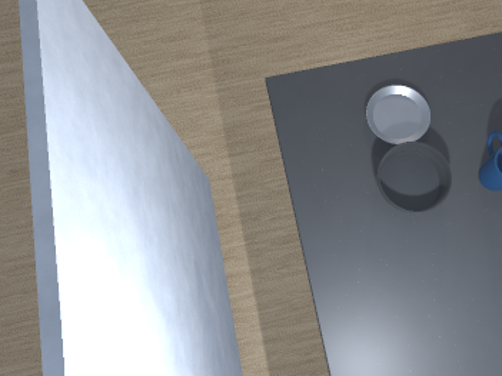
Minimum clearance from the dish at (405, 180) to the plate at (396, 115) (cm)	1.2
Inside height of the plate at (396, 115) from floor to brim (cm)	1.1
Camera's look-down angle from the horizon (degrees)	75
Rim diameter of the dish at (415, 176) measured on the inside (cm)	13.9
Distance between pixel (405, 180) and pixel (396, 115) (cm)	14.6
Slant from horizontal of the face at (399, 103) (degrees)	0
